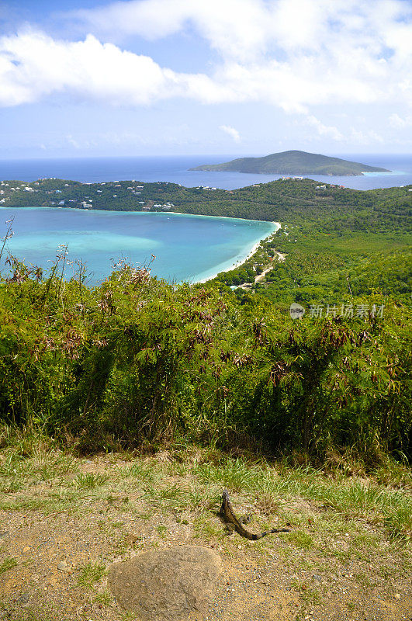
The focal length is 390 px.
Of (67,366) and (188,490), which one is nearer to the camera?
(188,490)

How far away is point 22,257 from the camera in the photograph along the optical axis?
129 feet

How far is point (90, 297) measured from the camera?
12.2 ft

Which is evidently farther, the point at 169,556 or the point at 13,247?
the point at 13,247

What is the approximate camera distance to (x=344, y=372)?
9.39 feet

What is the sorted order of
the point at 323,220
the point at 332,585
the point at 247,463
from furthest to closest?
the point at 323,220, the point at 247,463, the point at 332,585

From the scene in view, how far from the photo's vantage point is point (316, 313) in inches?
128

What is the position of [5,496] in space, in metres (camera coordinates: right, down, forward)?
(-1.28, 1.19, 2.52)

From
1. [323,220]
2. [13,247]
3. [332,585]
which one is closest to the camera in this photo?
[332,585]

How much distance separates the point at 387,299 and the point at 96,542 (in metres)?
3.01

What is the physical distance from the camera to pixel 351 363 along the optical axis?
9.14 feet

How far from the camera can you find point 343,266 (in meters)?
39.2

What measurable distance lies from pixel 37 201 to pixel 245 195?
3970 cm

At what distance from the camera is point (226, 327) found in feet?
13.7

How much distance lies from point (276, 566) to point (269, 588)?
0.14m

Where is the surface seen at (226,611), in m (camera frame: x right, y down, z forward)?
(0.09, 1.34, 1.76)

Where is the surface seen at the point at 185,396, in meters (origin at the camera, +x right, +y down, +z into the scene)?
(-0.18, 0.74, 3.41)

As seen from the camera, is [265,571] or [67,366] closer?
[265,571]

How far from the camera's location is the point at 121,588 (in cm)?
183

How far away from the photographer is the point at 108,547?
2.07m

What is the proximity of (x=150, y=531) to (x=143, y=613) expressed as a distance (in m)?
0.49

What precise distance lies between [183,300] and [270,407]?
117cm

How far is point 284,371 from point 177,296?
1.05 metres
